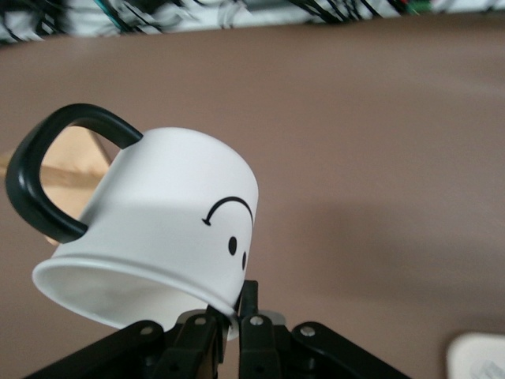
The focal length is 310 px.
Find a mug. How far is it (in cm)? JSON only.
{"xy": [155, 250], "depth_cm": 11.2}
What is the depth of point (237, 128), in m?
0.471
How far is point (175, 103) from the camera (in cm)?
49.7
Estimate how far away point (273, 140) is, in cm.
45.7
